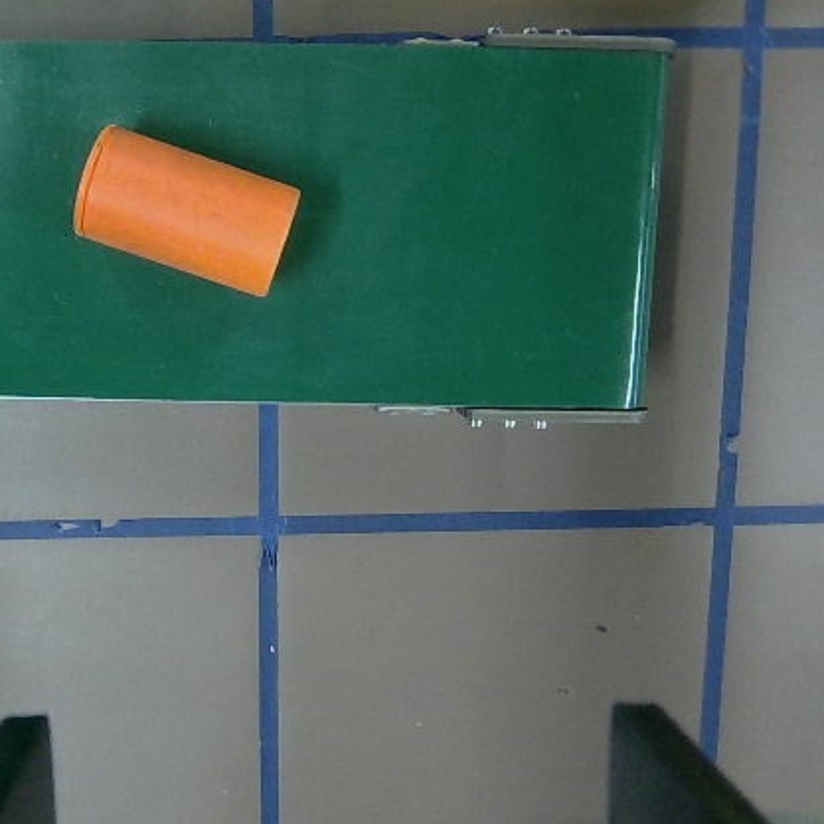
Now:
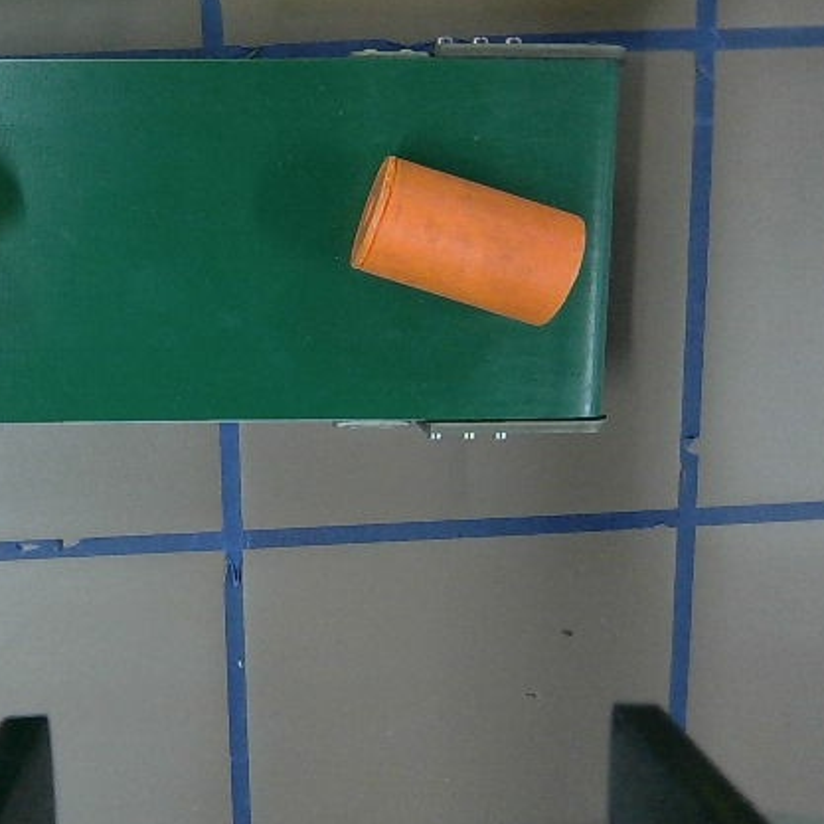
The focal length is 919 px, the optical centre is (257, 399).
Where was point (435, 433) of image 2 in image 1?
[476, 420]
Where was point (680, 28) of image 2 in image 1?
[729, 26]
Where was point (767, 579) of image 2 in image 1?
[805, 581]
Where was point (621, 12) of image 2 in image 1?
[669, 9]
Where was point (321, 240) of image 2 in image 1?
[367, 224]
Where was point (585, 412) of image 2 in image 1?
[627, 403]
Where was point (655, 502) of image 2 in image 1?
[692, 500]
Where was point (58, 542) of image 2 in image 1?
[96, 522]
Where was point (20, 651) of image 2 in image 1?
[56, 629]
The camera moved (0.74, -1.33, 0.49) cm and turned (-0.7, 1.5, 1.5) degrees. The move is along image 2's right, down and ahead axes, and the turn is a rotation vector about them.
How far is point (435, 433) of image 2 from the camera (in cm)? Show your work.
Same point in image 1: (476, 420)
Lens distortion: small
With the camera's turn undone = (476, 420) rotated by (0.7, -1.5, -1.5) degrees = (451, 403)
Shift in y = 403 - 433 = -30 px
Pixels from centre = 403 - 399 = 4 px
Depth = (focal length * move down - pixels from centre * move ahead) / shift = (919 * (-1.33) - 4 * 0.49) / (-30) = (-1222.27 - 1.96) / (-30) = -1224.23 / (-30) = 40.8 cm
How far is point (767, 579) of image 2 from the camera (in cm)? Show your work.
Same point in image 1: (805, 581)
Lens distortion: small
With the camera's turn undone = (805, 581) rotated by (0.7, -1.5, -1.5) degrees = (776, 553)
Shift in y = 553 - 579 = -26 px
Pixels from centre = 553 - 399 = 154 px
Depth = (focal length * move down - pixels from centre * move ahead) / shift = (919 * (-1.33) - 154 * 0.49) / (-26) = (-1222.27 - 75.46) / (-26) = -1297.73 / (-26) = 49.9 cm
